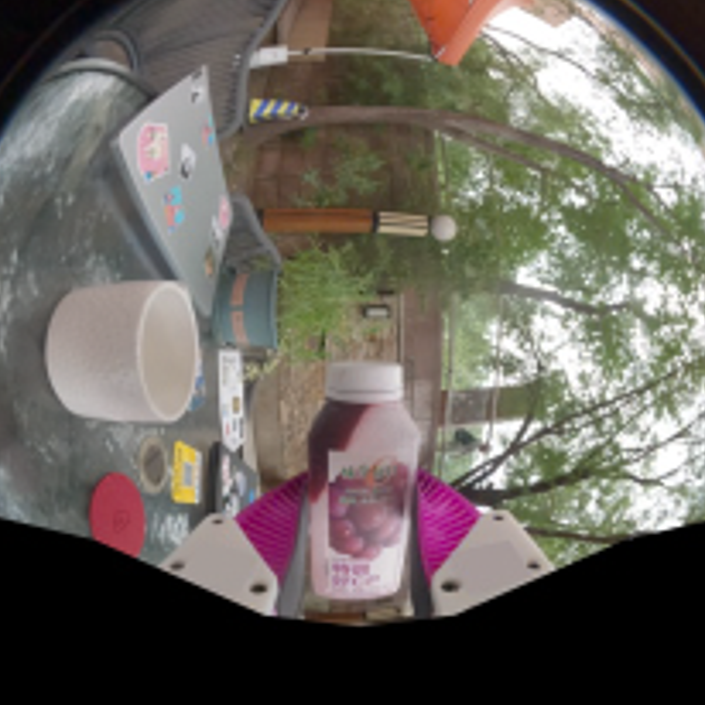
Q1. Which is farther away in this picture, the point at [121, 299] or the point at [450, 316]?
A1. point at [450, 316]

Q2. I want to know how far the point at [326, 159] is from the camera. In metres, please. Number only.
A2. 2.95

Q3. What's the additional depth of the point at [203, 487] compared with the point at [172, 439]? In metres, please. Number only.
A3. 0.07

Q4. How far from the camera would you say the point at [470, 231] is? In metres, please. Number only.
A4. 2.64

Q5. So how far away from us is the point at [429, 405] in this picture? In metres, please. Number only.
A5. 3.57

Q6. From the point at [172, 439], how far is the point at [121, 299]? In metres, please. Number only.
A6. 0.25

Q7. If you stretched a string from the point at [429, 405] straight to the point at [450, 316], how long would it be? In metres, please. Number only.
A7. 1.11

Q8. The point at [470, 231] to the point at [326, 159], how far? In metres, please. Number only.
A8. 1.83

